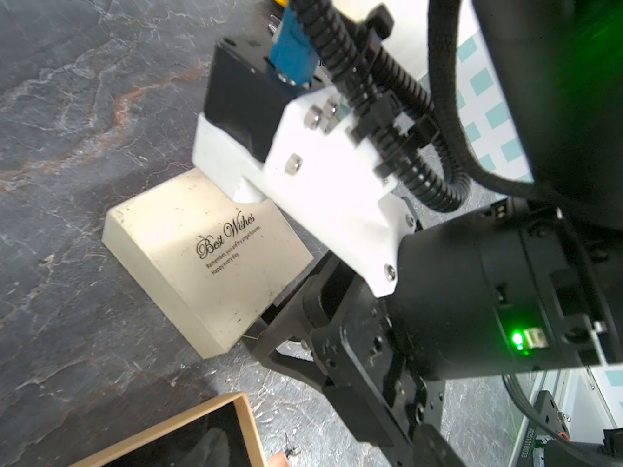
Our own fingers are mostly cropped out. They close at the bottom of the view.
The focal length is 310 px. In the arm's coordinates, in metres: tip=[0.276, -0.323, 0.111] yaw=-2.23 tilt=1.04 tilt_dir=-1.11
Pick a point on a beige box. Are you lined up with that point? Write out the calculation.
Beige box: at (214, 254)
Going straight down, the gripper lands at: (211, 435)
Gap right in the picture ≈ -0.023 m
Gap up in the picture ≈ 0.080 m
Picture right, in the arm's axes = (cos(yaw), sin(yaw)) = (cos(-2.23), sin(-2.23)) = (-0.612, -0.790)
Picture up, in the arm's axes = (-sin(yaw), cos(yaw)) = (0.790, -0.612)
Move = gap right × picture right + gap up × picture up = -0.023 × (-0.612, -0.790) + 0.080 × (0.790, -0.612) = (0.077, -0.031) m
Goal = tip + move = (0.276, -0.323) + (0.077, -0.031) = (0.353, -0.354) m
Distance to move = √(0.077² + (-0.031)²) = 0.083 m
Lined up (within 0.02 m)? 0.083 ≥ 0.02, so no
